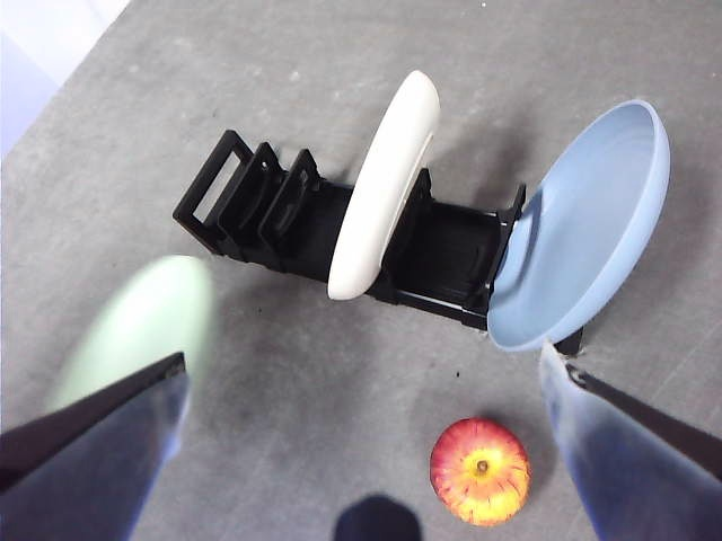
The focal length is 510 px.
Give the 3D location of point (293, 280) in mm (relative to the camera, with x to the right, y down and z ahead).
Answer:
(-80, 12, 535)

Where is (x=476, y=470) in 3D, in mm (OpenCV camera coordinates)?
(72, 137, 345)

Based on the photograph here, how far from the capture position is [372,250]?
1.178 feet

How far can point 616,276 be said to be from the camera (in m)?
0.287

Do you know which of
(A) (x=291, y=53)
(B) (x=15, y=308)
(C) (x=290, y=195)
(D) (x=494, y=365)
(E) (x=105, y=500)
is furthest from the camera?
(A) (x=291, y=53)

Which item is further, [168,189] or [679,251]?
[168,189]

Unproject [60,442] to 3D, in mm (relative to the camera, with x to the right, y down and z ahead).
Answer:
(-50, 28, 82)

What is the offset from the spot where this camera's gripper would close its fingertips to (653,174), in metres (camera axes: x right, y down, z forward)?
(0.158, -0.079, 0.150)

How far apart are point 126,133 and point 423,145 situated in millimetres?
546

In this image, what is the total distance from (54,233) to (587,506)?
726mm

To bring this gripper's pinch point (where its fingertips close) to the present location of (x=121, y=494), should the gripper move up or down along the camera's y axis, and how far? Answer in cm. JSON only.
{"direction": "down", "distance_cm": 1.7}

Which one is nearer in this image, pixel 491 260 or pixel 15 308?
pixel 491 260

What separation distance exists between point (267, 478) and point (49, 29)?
992 mm

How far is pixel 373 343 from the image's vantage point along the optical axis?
0.476 meters

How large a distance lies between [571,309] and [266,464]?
0.295m

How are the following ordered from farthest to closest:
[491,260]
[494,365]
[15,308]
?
[15,308]
[491,260]
[494,365]

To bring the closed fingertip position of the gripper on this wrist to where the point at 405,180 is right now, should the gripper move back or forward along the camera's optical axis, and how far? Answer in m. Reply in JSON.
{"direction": "forward", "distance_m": 0.208}

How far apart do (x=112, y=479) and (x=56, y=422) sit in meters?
0.015

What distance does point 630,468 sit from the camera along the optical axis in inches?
3.79

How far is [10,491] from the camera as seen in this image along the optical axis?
0.071 metres

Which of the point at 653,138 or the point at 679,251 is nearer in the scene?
the point at 653,138

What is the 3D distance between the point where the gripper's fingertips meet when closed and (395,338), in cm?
34.2

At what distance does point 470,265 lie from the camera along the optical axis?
479 millimetres

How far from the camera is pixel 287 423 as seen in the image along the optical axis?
461mm

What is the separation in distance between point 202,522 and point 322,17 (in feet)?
2.150

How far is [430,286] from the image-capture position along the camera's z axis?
0.478 meters

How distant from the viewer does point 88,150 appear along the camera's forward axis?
730 mm
